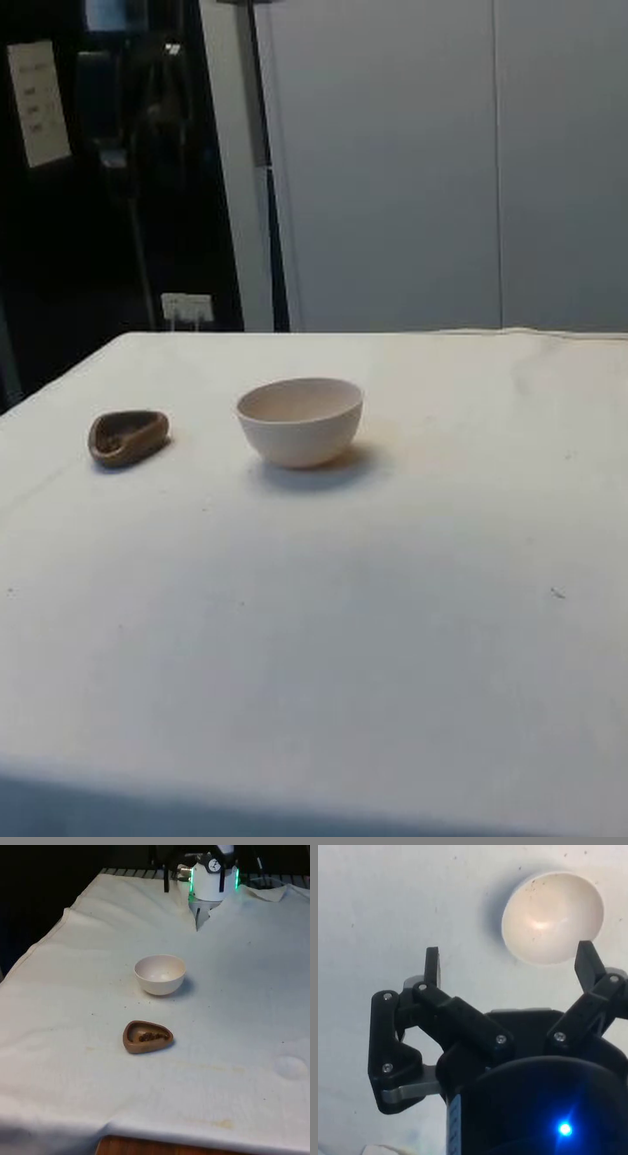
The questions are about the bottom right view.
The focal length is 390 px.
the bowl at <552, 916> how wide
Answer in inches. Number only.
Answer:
4.6
